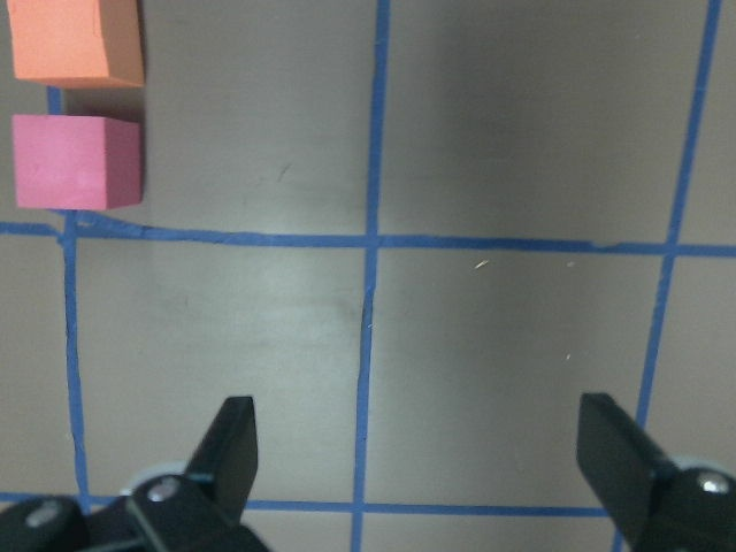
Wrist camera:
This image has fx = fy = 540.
- Euclidean distance point (353,140) to point (299,94) (cm): 5.2
- point (466,361) depth estimate (cm): 45.0
- sensor-to-point (299,94) distance (cm): 39.8
- point (353,140) observed depth (cm): 40.6
- point (378,31) or point (69,423) farther away: point (69,423)
